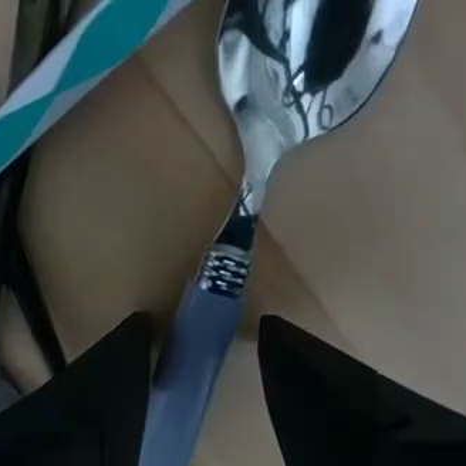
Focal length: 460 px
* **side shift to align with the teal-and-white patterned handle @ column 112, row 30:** Left by 19 mm
